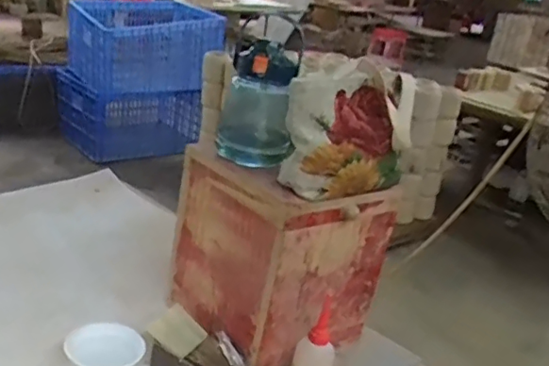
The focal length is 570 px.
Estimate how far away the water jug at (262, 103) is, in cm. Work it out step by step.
Edges: (273, 41), (250, 167)
Real size ≈ 19.1 cm
Size in pixels = √((273 - 250)² + (167 - 41)²) = 128 px
Depth = focal length · real size / size in pixels = 570 · 19.1 / 128 = 85.1 cm
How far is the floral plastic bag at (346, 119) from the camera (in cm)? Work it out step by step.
Edges: (347, 60), (346, 196)
Real size ≈ 18.8 cm
Size in pixels = √((347 - 346)² + (196 - 60)²) = 136 px
Depth = focal length · real size / size in pixels = 570 · 18.8 / 136 = 78.8 cm
